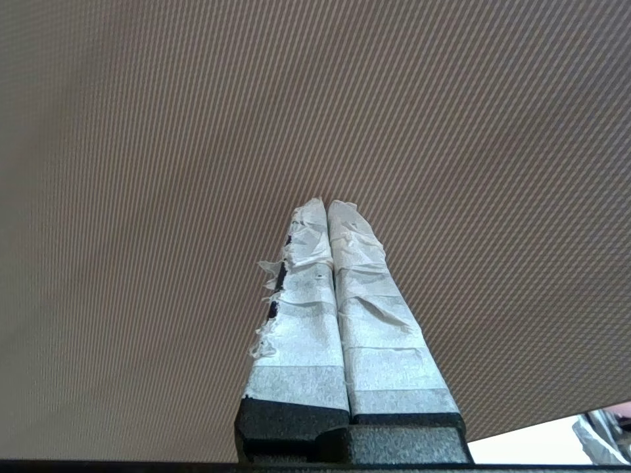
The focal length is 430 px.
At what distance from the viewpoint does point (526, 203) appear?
0.111 meters

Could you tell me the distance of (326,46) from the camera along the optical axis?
0.377ft

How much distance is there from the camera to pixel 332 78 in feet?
0.386

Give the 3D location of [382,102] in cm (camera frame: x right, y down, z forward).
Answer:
(1.8, -3.6, 11.5)

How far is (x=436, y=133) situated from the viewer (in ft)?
0.373

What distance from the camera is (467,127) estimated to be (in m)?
0.110

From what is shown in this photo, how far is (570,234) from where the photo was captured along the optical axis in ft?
0.365

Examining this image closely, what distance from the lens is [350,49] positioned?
0.114m

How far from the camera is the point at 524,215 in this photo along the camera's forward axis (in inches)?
4.43

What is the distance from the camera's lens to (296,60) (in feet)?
0.391
